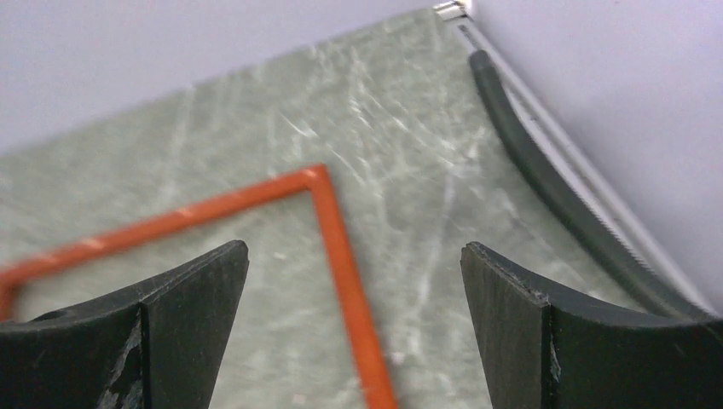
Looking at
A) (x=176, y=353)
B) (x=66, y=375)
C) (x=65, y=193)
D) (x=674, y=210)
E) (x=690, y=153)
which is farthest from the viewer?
(x=65, y=193)

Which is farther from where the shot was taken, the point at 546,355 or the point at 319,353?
the point at 319,353

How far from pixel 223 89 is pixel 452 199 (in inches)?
12.31

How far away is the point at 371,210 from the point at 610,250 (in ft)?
0.63

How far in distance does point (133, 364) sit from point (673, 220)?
36.9 cm

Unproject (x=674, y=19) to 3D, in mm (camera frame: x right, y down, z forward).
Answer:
(202, -121, 241)

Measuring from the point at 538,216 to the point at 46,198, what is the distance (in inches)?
20.07

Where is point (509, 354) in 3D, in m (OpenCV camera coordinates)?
(0.038, 0.041, 0.099)

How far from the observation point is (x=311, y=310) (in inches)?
11.96

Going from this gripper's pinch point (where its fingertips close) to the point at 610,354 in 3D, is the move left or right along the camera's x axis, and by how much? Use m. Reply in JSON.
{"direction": "right", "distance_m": 0.044}

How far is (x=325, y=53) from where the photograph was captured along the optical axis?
46.2cm

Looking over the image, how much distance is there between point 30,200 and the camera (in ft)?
1.33

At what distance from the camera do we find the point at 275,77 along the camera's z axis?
1.484 feet

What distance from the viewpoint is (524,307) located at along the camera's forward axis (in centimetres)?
8.9

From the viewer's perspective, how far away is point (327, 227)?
0.32 metres

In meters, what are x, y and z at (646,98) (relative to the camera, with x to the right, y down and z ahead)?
(0.215, -0.081, 0.282)

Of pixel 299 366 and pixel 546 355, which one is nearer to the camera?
pixel 546 355

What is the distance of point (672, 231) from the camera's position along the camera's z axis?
0.30 metres

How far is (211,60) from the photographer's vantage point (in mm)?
450

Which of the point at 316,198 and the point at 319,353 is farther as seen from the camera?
the point at 316,198

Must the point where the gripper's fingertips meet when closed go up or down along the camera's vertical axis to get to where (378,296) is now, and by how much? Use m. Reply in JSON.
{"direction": "down", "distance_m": 0.058}

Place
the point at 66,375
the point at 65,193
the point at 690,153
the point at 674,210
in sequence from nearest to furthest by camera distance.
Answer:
the point at 66,375 → the point at 690,153 → the point at 674,210 → the point at 65,193

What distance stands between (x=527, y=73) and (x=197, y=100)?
392 mm

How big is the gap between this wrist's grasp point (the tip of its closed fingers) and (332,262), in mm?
163

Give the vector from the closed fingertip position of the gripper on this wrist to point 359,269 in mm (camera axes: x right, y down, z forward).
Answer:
(-2, 38, 166)

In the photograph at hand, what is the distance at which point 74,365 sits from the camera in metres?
0.06

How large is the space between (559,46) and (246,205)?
340 millimetres
